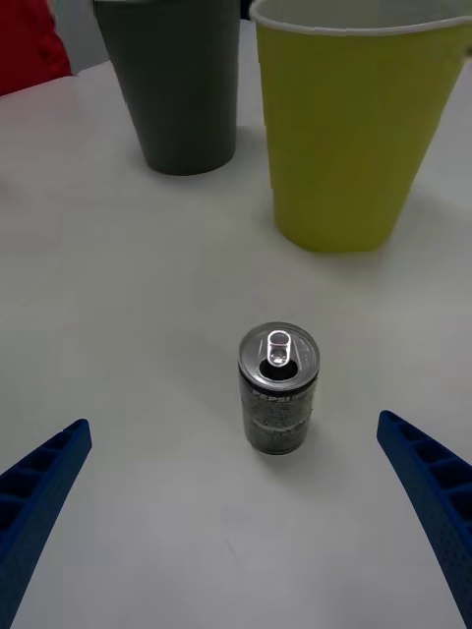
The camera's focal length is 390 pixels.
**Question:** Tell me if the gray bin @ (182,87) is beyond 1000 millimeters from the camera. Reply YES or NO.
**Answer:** NO.

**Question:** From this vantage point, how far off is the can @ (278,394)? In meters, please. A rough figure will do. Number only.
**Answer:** 0.23

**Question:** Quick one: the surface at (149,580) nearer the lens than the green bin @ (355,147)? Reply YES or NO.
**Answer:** YES.

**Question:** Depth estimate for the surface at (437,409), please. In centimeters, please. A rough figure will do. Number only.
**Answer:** 32

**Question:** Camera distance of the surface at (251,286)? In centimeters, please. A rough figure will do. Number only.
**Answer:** 43

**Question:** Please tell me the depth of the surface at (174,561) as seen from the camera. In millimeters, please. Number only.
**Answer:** 250

